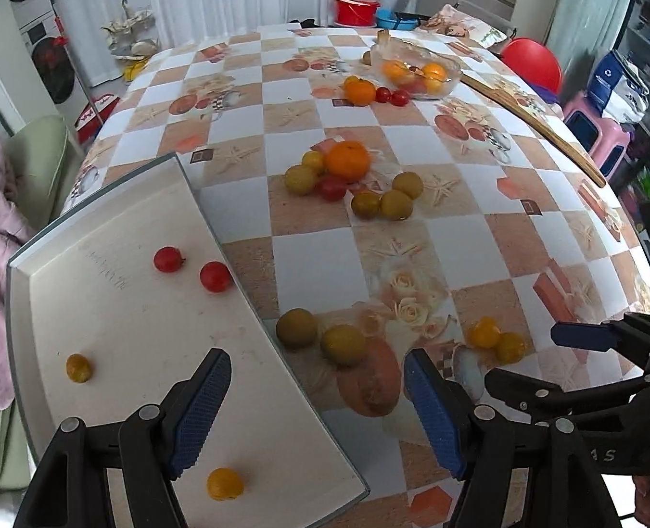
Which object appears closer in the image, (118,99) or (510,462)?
(510,462)

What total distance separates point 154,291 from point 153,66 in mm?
477

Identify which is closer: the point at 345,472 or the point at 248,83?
the point at 345,472

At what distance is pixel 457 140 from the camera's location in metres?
0.296

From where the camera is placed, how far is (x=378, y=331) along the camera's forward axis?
194 mm

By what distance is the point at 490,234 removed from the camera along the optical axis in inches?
9.26

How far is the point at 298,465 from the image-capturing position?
5.87 inches

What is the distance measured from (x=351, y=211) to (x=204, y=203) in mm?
127

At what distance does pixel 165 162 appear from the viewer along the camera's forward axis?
223 millimetres

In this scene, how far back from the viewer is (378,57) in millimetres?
323

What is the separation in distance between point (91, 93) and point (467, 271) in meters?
2.725

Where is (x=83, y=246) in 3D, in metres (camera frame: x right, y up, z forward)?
(-0.222, 0.018, 0.207)

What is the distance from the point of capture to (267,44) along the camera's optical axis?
42.4cm

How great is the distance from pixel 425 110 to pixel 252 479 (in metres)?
0.407

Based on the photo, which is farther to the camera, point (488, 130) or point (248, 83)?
point (248, 83)

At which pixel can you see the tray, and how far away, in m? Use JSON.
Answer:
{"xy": [122, 331], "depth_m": 0.177}

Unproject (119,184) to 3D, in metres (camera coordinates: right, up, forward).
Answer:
(-0.179, 0.071, 0.209)

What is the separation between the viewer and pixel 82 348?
16.6cm
